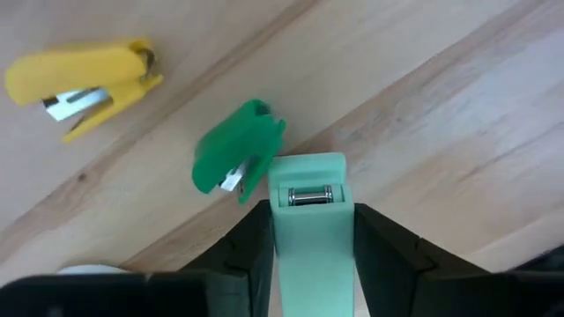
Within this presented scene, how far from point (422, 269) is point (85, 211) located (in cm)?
13.6

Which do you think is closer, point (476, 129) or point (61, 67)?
point (61, 67)

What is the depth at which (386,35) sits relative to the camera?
10.3cm

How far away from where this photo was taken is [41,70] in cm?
7.9

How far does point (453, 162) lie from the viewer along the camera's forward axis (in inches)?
5.53

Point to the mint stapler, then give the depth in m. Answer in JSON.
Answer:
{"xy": [307, 224], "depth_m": 0.095}

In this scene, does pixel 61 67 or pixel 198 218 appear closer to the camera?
pixel 61 67

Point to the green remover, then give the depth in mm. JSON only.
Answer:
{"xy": [236, 158], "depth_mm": 103}

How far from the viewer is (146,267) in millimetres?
152

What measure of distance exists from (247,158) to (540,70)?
12.8 centimetres

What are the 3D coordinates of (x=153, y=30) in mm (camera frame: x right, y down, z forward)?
(-43, -43, 92)

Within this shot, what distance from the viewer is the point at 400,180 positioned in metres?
0.142

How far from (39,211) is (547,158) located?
0.812ft

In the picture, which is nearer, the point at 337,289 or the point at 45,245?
the point at 337,289

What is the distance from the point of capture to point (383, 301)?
3.04 inches

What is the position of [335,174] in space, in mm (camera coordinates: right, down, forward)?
(19, 5, 104)

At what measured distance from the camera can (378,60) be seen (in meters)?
0.108

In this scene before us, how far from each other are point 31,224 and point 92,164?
0.153 feet

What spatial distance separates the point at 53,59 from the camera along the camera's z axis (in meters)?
0.078
